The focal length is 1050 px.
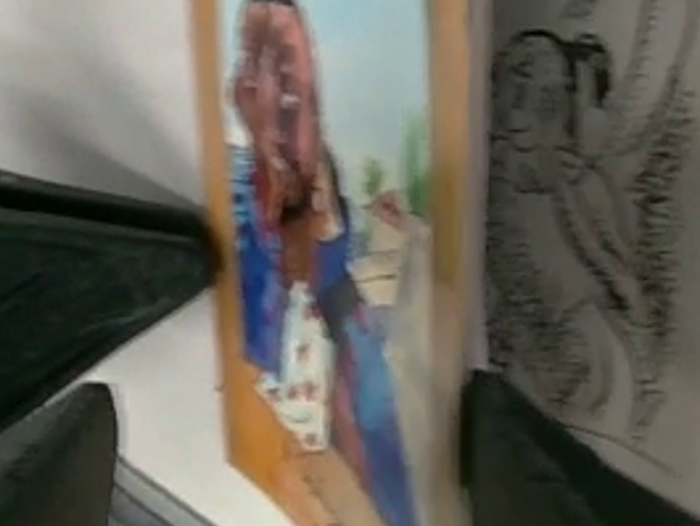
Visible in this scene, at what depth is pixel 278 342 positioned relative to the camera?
0.730ft

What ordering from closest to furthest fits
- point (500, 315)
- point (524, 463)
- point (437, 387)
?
point (524, 463) → point (437, 387) → point (500, 315)

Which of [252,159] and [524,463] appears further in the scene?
[252,159]

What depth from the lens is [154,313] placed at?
0.239 metres

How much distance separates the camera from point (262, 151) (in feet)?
0.704

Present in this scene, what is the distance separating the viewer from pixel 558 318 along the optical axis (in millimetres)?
193

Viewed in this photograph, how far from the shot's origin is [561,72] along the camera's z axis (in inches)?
6.97

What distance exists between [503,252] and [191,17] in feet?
0.305

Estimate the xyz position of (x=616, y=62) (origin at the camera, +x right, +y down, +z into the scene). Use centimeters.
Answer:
(4.3, -3.3, 17.1)

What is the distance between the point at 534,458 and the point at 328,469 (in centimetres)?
10.6

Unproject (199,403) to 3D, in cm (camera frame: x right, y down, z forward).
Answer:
(-4.3, 4.0, 29.6)

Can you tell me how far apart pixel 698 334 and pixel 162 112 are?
14.9 centimetres

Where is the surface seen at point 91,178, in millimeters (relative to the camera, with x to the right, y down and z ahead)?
(-75, -24, 301)

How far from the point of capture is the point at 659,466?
19.0cm

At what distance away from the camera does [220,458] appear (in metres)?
0.299

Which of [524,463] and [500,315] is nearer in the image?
[524,463]

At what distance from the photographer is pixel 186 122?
262 mm

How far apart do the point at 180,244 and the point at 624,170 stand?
105 millimetres

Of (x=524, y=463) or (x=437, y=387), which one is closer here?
(x=524, y=463)

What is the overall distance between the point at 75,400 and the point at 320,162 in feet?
0.244

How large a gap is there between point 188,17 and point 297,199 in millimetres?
64

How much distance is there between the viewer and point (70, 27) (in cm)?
28.7

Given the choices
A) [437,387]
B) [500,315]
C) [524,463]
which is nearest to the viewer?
[524,463]
